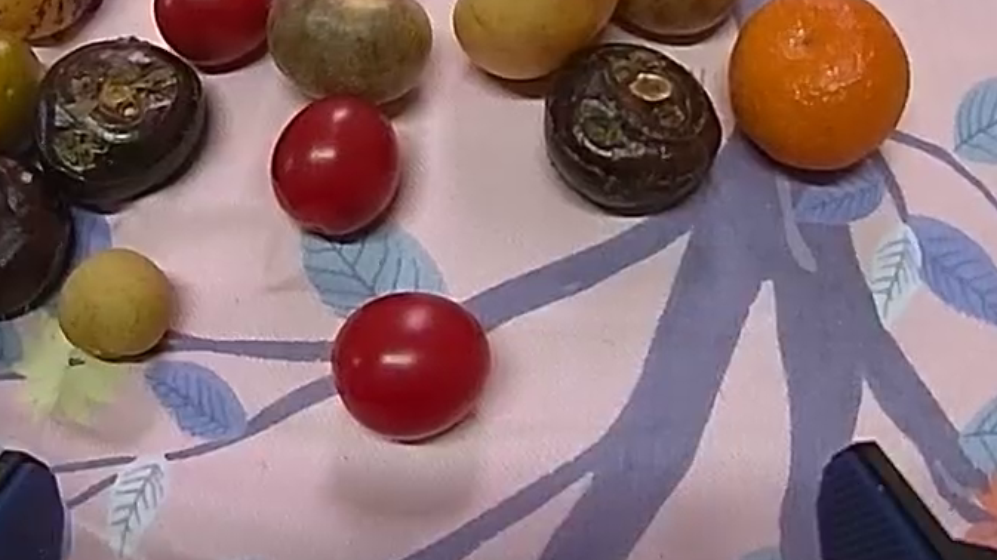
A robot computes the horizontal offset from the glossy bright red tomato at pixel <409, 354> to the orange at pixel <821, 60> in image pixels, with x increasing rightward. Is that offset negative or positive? Positive
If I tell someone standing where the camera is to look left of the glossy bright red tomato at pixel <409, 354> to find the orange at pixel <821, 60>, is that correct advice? No
